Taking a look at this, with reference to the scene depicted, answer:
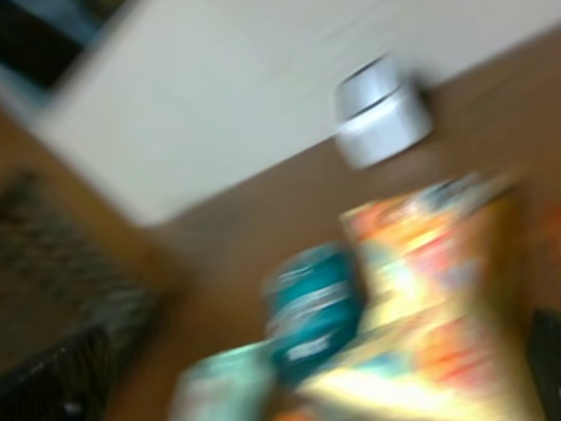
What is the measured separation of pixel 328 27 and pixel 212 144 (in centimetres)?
35.4

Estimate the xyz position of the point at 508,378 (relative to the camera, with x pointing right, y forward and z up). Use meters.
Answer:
(0.110, 0.190, -0.081)

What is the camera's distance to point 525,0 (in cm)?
43.6

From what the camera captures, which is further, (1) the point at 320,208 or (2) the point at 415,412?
(1) the point at 320,208

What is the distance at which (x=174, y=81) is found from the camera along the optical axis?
2.448 feet

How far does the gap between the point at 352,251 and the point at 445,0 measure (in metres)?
0.328

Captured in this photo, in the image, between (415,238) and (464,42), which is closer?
(415,238)

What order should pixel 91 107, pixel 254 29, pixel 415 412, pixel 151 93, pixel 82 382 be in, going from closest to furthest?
pixel 82 382 < pixel 415 412 < pixel 254 29 < pixel 151 93 < pixel 91 107

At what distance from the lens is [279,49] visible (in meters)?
0.614

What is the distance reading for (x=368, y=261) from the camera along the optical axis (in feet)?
1.234

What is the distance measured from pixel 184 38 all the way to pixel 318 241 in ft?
1.408

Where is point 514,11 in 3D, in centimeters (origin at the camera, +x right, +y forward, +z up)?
(27.2, 44.7, 23.0)

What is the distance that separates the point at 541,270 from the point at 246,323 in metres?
0.298

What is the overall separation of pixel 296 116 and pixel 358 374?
0.523 meters

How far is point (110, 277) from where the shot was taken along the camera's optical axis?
813 mm

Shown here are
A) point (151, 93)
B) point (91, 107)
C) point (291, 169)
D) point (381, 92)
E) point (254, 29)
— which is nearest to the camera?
point (381, 92)

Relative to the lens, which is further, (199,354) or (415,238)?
(199,354)

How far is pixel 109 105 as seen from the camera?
86.9 cm

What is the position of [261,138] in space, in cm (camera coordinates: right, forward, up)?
(-3.3, 75.4, 13.3)

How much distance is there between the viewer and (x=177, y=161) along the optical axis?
0.906 meters

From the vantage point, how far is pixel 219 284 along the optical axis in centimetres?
56.8

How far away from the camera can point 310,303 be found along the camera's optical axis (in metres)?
0.333

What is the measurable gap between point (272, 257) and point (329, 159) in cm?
18.3
